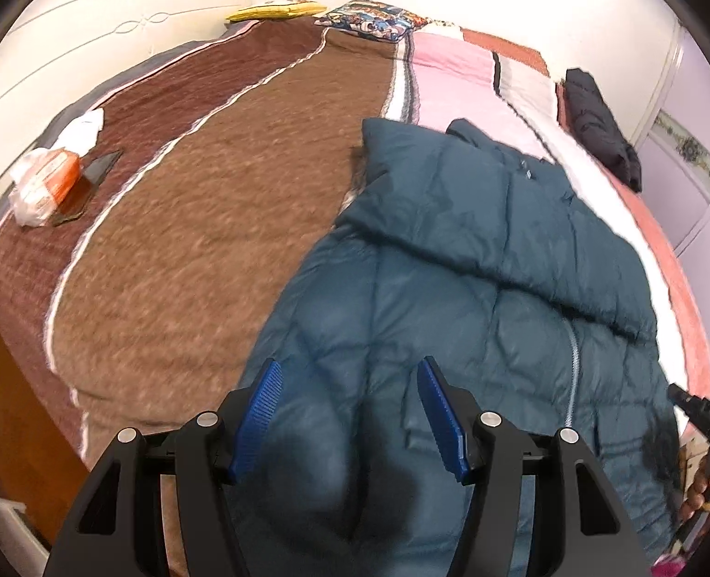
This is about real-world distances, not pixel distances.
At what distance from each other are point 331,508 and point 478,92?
3.691 feet

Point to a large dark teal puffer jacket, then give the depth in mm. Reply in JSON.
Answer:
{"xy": [511, 278], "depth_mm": 236}

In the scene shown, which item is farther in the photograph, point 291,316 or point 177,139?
point 177,139

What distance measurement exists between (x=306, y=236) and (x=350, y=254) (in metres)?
0.057

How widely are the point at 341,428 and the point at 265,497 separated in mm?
66

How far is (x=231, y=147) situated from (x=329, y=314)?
0.987 ft

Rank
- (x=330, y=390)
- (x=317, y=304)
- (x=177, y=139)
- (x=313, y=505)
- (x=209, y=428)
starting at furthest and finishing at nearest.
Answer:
(x=177, y=139), (x=317, y=304), (x=330, y=390), (x=313, y=505), (x=209, y=428)

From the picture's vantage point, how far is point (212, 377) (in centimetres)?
19.0

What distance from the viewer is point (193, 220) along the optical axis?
0.868 ft

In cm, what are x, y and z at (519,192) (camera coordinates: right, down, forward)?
(18.5, -10.7, 27.0)

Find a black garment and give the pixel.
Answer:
[600,126]

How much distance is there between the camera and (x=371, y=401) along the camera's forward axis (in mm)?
179

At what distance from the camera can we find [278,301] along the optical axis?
0.211 m

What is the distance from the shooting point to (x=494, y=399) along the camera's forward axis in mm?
187

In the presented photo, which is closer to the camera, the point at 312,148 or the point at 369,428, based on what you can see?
the point at 369,428

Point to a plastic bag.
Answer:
(45,181)

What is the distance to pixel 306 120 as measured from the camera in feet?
1.335

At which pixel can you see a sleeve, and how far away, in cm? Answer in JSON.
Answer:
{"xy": [466, 208], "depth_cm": 24.4}

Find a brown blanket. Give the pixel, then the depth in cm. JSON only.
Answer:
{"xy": [188, 222], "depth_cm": 26.2}

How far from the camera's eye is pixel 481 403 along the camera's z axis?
0.183m

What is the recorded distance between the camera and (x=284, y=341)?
0.188 meters

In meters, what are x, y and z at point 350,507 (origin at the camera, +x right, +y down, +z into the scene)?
(-0.001, 0.132, 0.135)

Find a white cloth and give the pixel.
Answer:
(85, 126)
